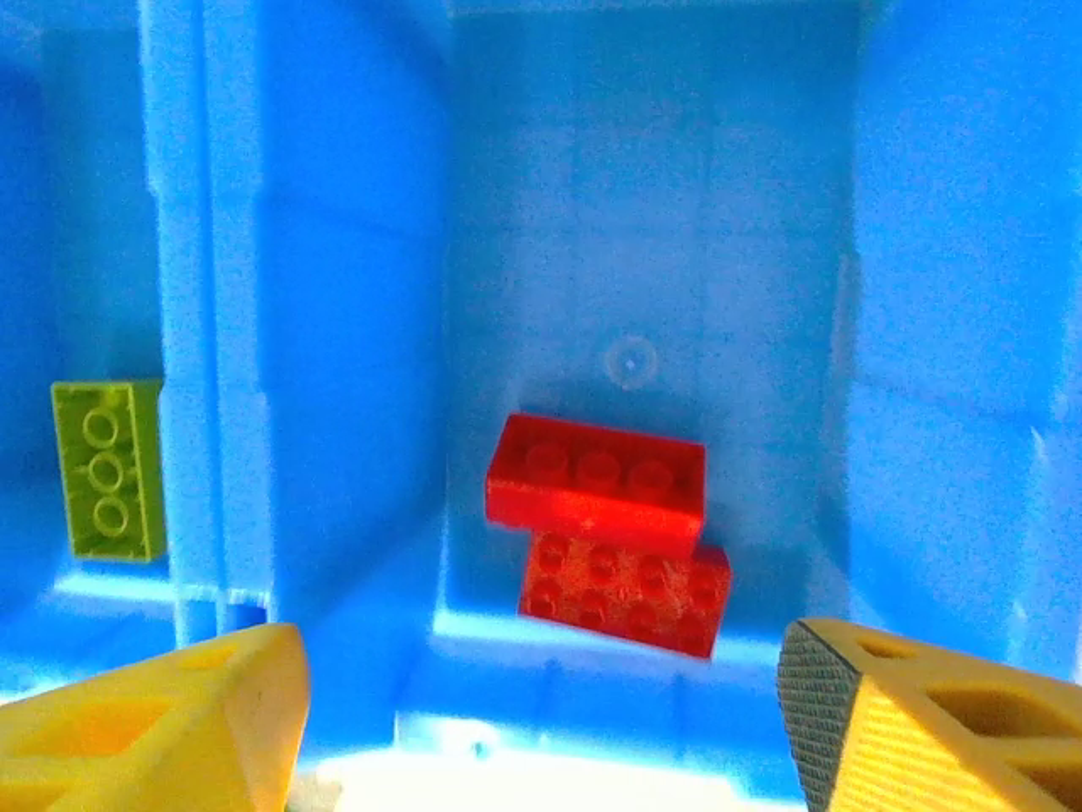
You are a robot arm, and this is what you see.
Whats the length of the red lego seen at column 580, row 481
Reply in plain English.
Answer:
It's about 6.4 cm long.
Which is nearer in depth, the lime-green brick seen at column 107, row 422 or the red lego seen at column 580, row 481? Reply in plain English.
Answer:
The red lego is nearer.
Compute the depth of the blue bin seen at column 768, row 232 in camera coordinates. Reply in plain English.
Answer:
It's about 20.6 cm away.
